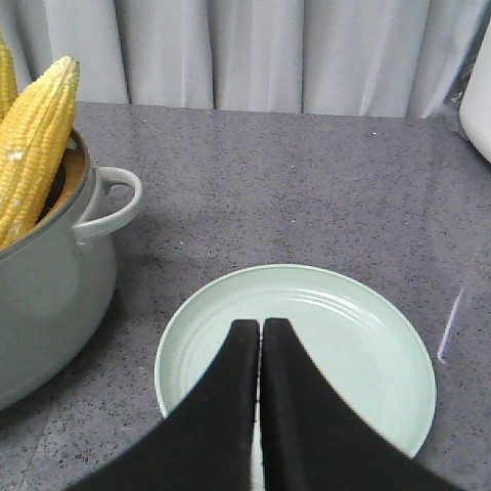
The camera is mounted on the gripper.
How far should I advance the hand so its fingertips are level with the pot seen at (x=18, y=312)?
16.8cm

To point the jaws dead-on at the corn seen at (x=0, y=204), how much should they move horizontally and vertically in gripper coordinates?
left: 17.5cm / down: 3.6cm

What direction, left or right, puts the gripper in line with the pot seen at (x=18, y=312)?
left

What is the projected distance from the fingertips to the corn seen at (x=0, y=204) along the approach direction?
22.6cm

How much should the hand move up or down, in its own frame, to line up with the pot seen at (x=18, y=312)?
down: 8.6cm

